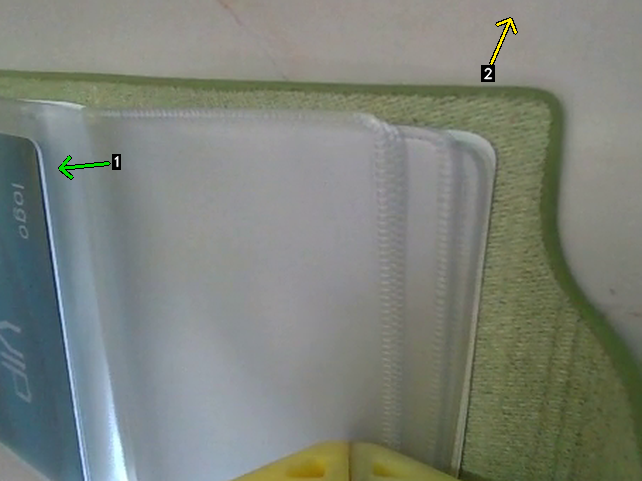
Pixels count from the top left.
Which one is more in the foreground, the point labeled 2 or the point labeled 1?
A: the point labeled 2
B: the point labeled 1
A

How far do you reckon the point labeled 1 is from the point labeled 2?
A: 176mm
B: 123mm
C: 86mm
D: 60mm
C

